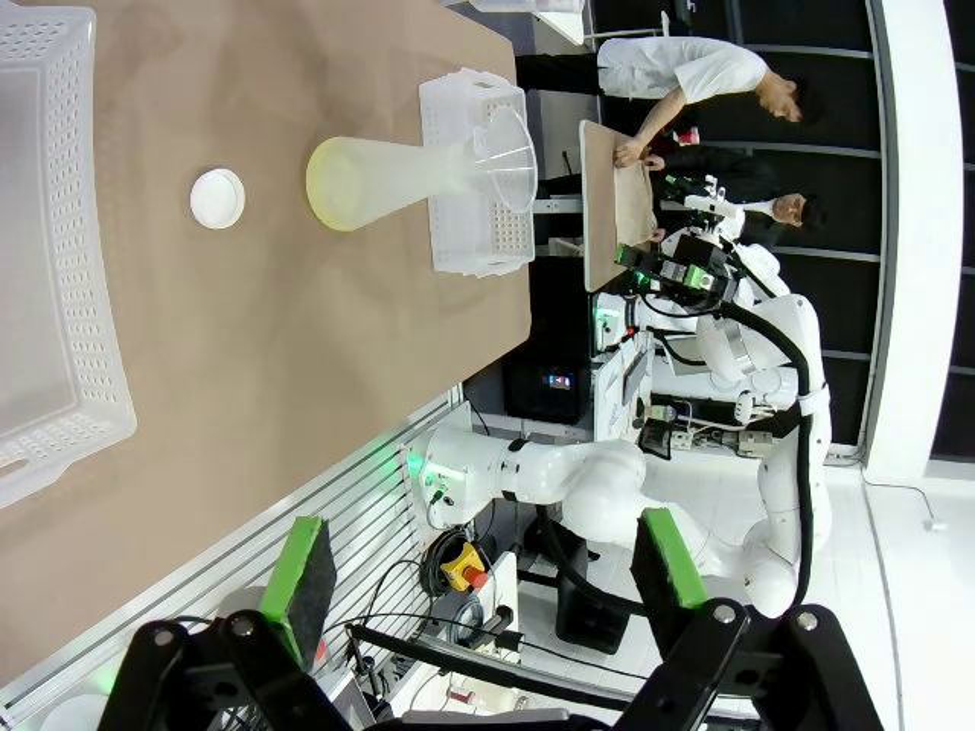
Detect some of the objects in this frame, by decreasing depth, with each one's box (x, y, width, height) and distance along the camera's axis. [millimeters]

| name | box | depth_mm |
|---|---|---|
| red emergency stop button | [463, 567, 25, 22] | 1098 |
| white plastic basket | [419, 69, 116, 208] | 837 |
| white round lid | [190, 169, 55, 59] | 428 |
| white plastic basket | [0, 2, 136, 505] | 322 |

